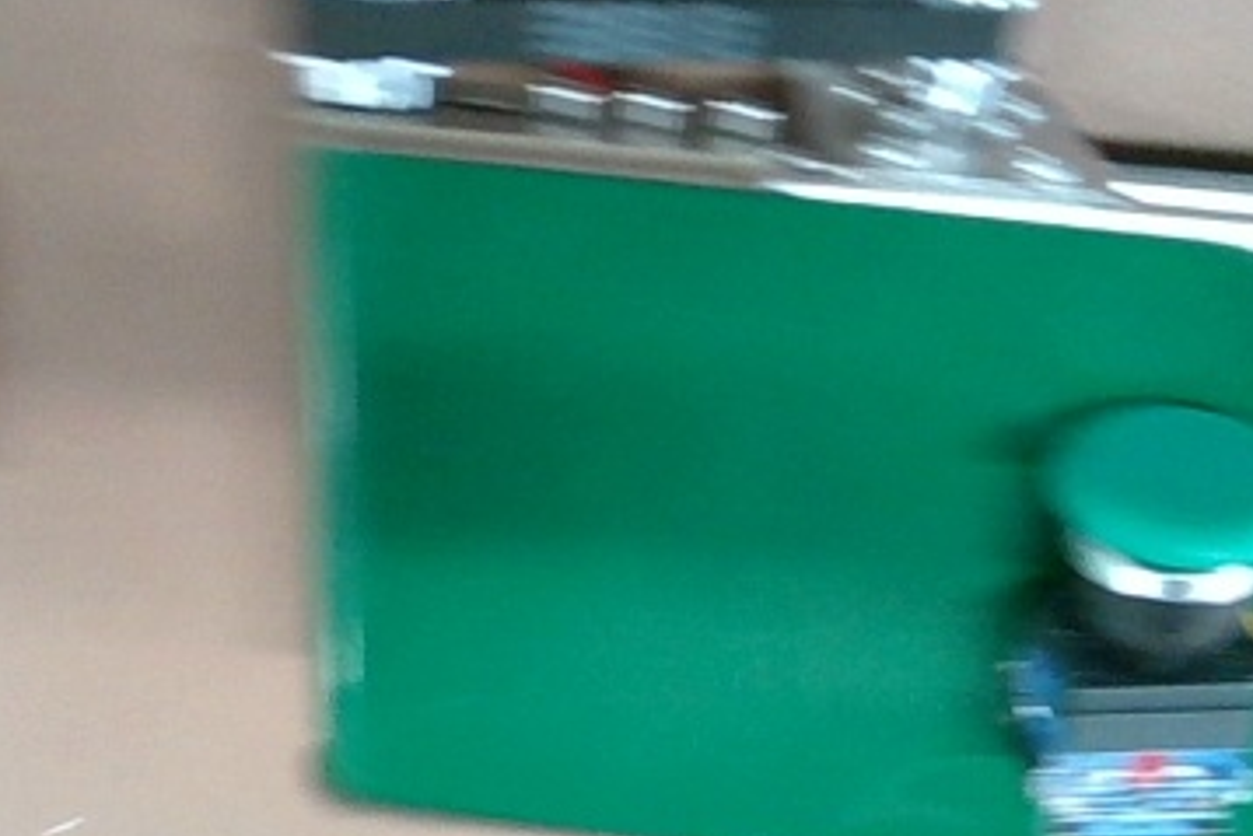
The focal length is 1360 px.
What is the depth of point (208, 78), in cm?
28.7
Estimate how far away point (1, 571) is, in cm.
36.5
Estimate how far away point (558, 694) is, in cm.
27.5
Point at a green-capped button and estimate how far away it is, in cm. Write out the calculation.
Position in the image: (1170, 484)
Opposite edges: (1184, 407), (1184, 568)
Size in pixels = 568 - 407 = 161 px
True size ≈ 2.7 cm
Depth = focal length × true size / size in pixels = 1360 × 2.7 / 161 = 22.8 cm
